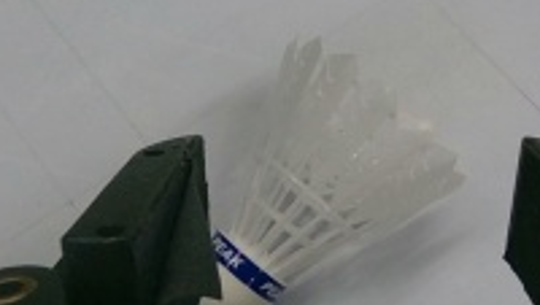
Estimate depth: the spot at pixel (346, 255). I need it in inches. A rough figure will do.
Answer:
Somewhere near 7 inches.
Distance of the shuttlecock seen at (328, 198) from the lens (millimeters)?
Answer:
151 millimeters or so.
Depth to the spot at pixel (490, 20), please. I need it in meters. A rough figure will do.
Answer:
The camera is 0.23 meters from the spot at pixel (490, 20).
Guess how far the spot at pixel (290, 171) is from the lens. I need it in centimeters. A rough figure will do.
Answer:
The camera is 15 centimeters from the spot at pixel (290, 171).
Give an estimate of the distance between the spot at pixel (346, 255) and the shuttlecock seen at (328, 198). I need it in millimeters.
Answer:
Approximately 40 millimeters.
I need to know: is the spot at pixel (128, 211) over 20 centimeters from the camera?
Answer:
No
